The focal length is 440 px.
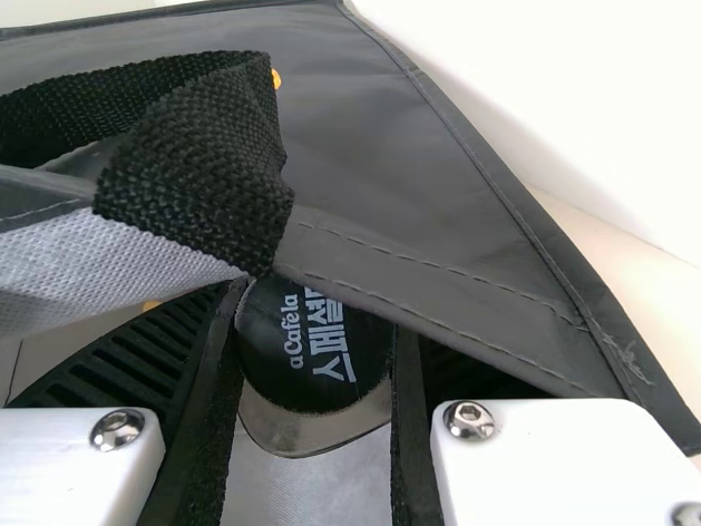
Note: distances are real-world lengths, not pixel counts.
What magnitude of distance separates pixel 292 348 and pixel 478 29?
0.295 metres

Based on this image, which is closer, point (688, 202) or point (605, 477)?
point (605, 477)

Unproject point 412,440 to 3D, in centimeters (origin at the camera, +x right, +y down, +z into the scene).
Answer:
(1.0, 2.8, 6.8)

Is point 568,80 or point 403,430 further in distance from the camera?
point 568,80

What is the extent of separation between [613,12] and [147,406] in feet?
0.959

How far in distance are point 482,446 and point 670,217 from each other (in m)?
0.315

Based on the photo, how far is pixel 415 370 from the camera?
3.25 inches

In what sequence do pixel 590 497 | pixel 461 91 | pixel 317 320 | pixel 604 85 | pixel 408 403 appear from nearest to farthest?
pixel 590 497, pixel 408 403, pixel 317 320, pixel 604 85, pixel 461 91

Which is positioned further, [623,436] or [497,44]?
[497,44]

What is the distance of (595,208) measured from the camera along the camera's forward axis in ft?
1.104

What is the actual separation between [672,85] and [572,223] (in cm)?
11.9

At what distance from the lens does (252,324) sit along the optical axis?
0.323 feet

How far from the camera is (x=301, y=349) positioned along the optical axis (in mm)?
99

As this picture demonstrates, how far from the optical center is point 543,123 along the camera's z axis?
31.9 cm

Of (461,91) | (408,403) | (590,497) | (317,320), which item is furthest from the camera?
(461,91)

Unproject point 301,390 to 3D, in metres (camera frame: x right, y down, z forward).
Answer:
(-0.011, 0.029, 0.099)

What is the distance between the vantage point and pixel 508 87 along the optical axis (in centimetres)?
32.0

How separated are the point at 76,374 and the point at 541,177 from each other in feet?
1.169

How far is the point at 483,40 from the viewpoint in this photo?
30.9 cm

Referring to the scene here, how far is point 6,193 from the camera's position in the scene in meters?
0.083

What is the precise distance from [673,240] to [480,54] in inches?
7.53

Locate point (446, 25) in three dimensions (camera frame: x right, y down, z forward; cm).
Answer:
(7.2, -17.8, 32.4)

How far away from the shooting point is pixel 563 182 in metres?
0.343
